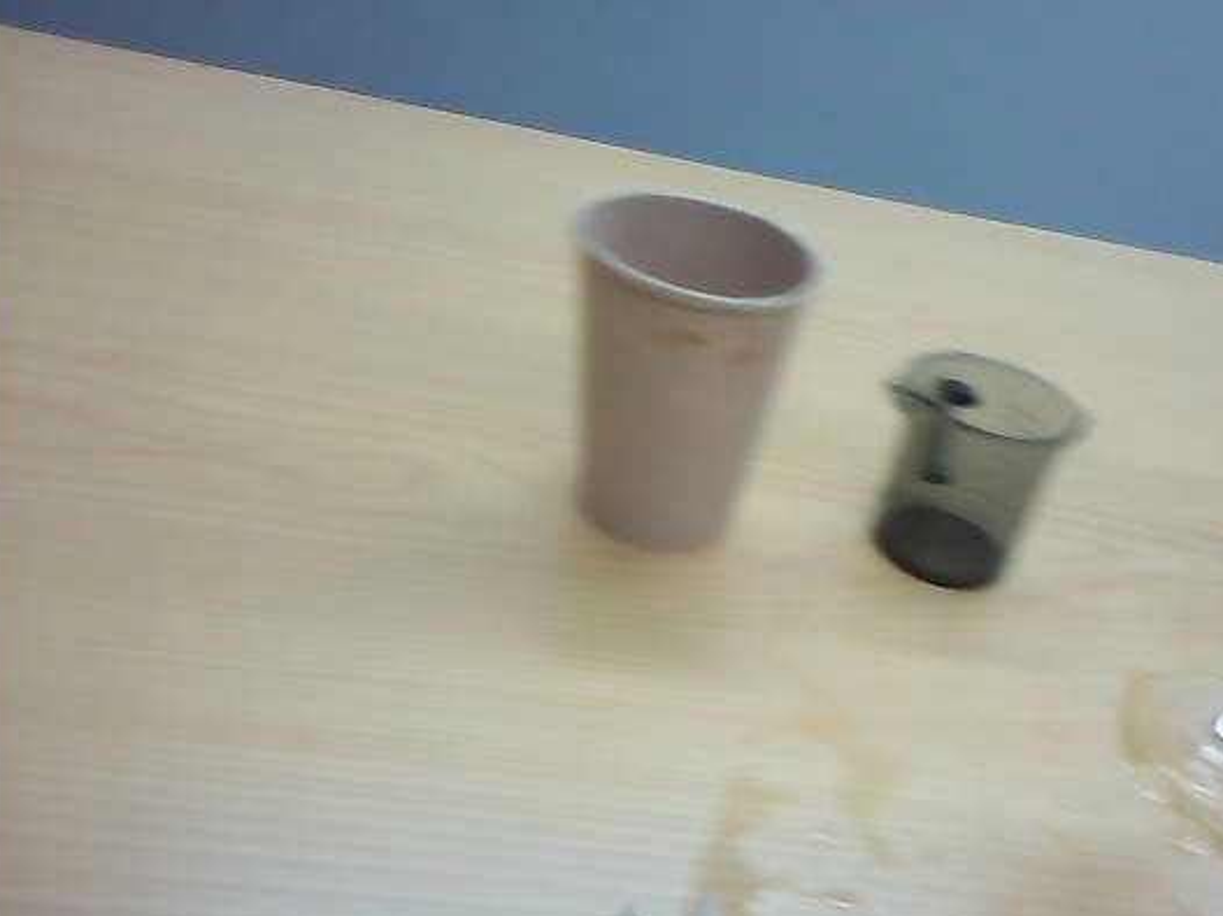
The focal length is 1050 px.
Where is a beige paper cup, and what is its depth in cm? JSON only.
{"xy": [670, 342], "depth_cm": 28.4}
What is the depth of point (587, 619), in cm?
30.7
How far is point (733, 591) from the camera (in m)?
0.332
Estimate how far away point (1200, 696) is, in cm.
33.7
